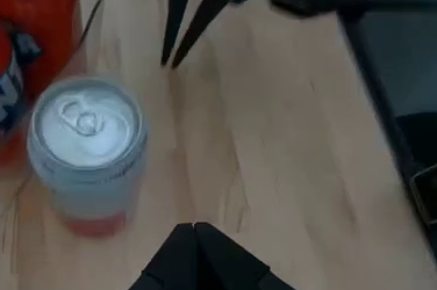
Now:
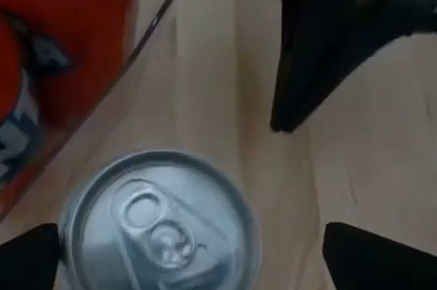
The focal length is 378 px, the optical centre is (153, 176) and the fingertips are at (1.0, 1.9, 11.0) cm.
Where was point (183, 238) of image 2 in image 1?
[96, 119]
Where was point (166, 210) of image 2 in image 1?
[85, 108]
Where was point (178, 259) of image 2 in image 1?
[94, 129]
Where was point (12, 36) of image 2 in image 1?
[5, 31]
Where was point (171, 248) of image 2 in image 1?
[90, 124]
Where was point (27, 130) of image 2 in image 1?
[17, 89]
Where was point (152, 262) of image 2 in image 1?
[79, 131]
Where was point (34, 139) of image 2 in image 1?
[21, 100]
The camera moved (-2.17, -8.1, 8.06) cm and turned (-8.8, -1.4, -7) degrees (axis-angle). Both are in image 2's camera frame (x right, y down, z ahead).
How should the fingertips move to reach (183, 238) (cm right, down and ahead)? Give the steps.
In image 1: (96, 119)
Lens distortion: small
Without the rotation = (96, 119) rotated by (8.8, 1.4, 7) degrees = (115, 52)
Parallax in y = 52 - 238 = -186 px
Pixels from centre = 52 - 176 = -124 px
Depth = (focal length * move down - pixels from centre * move ahead) / parallax = (378 * (-8.1) - (-124) * 8.06) / (-186) = (-3061.8 - (-999.44)) / (-186) = -2062.36 / (-186) = 11.1 cm
Right of the camera = (x - centre x) * depth / focal length = (183 - 153) * 11.1 / 378 = 0.9 cm
Down from the camera = (y - centre y) * depth / focal length = (238 - 176) * 11.1 / 378 = 1.8 cm
From the fingertips = (right, down, depth) - fingertips = (0.9, 1.8, 11.1) - (1.0, 1.9, 11.0) = (-0.1, -0.1, 0.1) cm
Would the fingertips close on that exact spot? yes
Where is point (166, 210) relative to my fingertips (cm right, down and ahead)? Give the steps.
In image 1: (85, 108)
Lens distortion: small
Without the rotation = (85, 108) rotated by (8.8, 1.4, 7) degrees = (105, 39)
Parallax in y = 39 - 210 = -171 px
Pixels from centre = 39 - 176 = -137 px
Depth = (focal length * move down - pixels from centre * move ahead) / parallax = (378 * (-8.1) - (-137) * 8.06) / (-171) = (-3061.8 - (-1104.22)) / (-171) = -1957.58 / (-171) = 11.4 cm
Right of the camera = (x - centre x) * depth / focal length = (166 - 153) * 11.4 / 378 = 0.4 cm
Down from the camera = (y - centre y) * depth / focal length = (210 - 176) * 11.4 / 378 = 1.0 cm
From the fingertips = (right, down, depth) - fingertips = (0.4, 1.0, 11.4) - (1.0, 1.9, 11.0) = (-0.6, -0.9, 0.4) cm
Would the fingertips close on that exact spot? maybe
